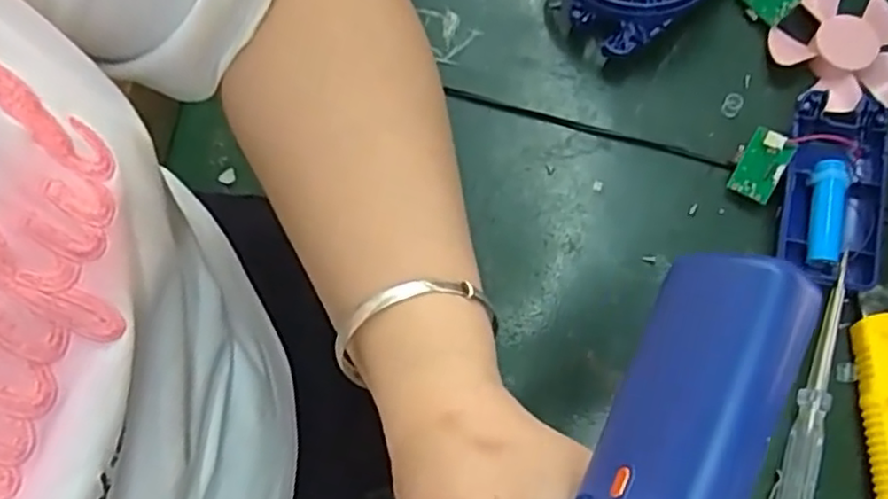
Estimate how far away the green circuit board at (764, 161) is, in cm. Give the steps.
Edges: (777, 131), (743, 198)
Actual size ≈ 3.5 cm
Size in pixels = √((777 - 743)² + (198 - 131)²) = 75 px
Focal length ≈ 690 px
Depth = focal length · actual size / size in pixels = 690 · 3.5 / 75 = 32.2 cm
